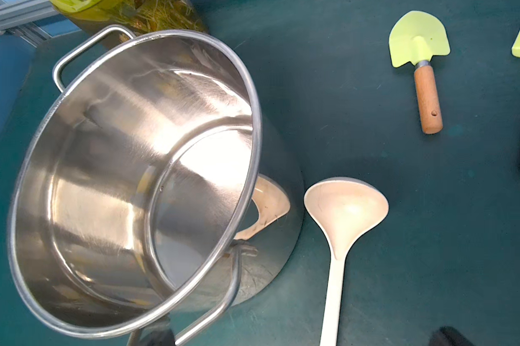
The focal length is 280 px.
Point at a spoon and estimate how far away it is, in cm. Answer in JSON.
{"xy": [347, 207], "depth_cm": 31.8}
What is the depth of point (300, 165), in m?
0.39
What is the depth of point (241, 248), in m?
0.22
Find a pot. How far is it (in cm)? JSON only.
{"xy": [155, 191], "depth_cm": 43.5}
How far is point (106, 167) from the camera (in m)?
0.36
